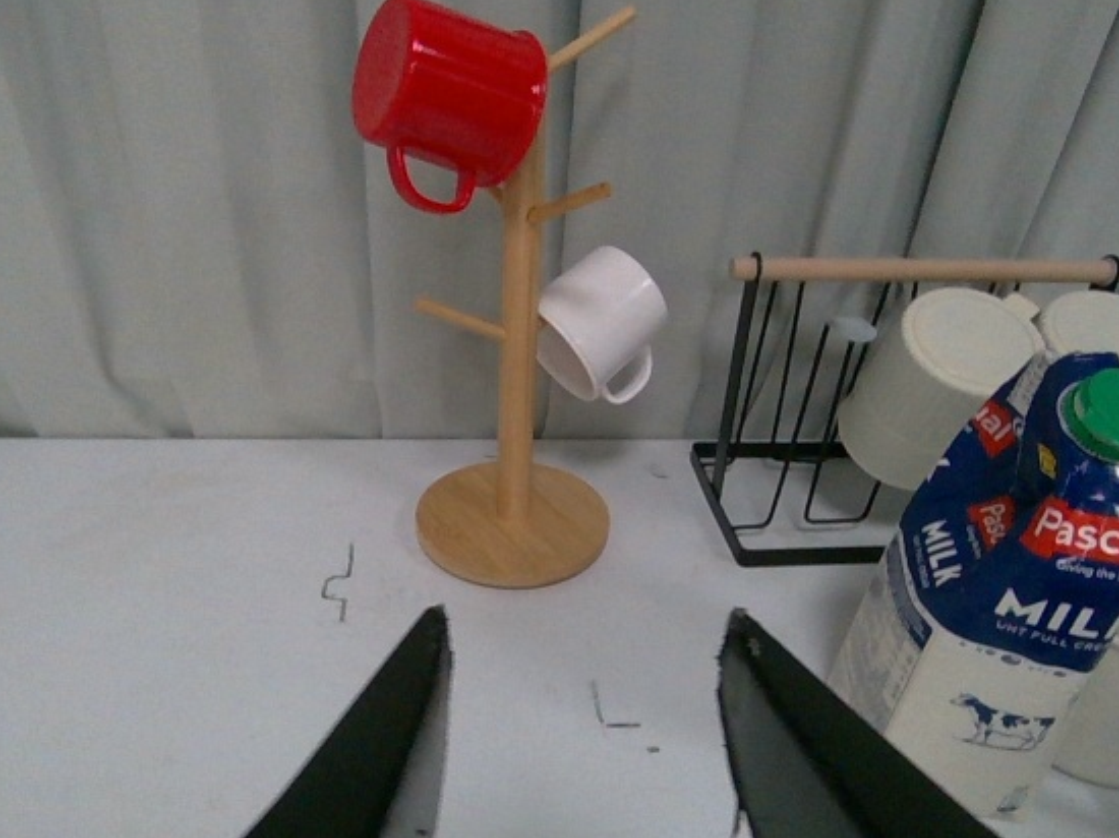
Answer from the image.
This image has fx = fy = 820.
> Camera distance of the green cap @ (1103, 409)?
Roughly 26.6cm.
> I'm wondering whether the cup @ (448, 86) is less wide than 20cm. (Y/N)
Y
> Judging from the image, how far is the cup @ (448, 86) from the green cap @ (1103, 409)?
About 27.9cm apart.
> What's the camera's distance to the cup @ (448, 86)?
Roughly 35.4cm from the viewpoint.
